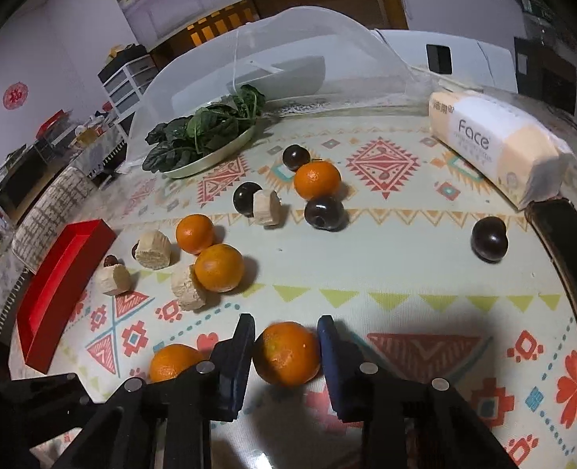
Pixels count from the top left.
Between point column 351, row 205 and point column 468, row 283, the nearer to the camera turns out to be point column 468, row 283.
As for point column 293, row 346 and point column 400, row 177, the farther away is point column 400, row 177.
Measured from the camera, the farther of point column 465, row 344 and point column 416, row 273 is point column 416, row 273.
The vector from point column 468, row 283 to point column 293, row 346 has a length of 11.2 centimetres.
The camera is separated from point column 333, row 277 by 15.0 centimetres.
distance from point column 400, row 177 to point column 333, row 277 is roughly 11.6 centimetres
